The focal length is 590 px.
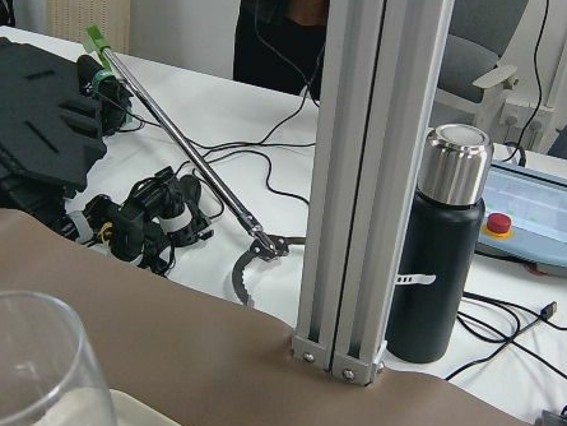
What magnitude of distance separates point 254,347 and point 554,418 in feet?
0.95

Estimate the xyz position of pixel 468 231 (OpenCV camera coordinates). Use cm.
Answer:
(16.3, 1.6, 52.5)

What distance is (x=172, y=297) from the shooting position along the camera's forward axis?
515mm

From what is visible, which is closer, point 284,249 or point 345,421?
point 345,421

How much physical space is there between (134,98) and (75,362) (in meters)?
0.94

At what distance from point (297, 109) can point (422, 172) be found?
0.65m

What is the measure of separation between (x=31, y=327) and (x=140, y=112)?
2.880 feet

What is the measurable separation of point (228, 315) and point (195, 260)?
0.765 feet

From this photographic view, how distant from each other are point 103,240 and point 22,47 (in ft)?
0.97

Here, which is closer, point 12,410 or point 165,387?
point 12,410

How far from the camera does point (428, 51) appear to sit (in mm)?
305

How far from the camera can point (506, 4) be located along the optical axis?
6.196 ft

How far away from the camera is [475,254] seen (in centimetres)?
77.7

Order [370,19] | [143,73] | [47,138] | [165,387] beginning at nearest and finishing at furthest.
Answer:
[370,19]
[165,387]
[47,138]
[143,73]

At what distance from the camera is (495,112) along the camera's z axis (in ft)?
6.76

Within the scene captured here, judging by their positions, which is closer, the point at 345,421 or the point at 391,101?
the point at 391,101

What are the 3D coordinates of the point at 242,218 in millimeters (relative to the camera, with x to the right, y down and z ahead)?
(-53, 7, 763)

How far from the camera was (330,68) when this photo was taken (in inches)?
13.12

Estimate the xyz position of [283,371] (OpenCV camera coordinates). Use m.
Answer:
(0.000, 0.120, 0.452)

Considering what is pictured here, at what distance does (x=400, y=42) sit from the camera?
30.9 centimetres

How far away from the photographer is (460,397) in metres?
0.44

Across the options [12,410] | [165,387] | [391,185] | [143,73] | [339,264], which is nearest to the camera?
[12,410]

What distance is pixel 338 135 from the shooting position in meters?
0.35
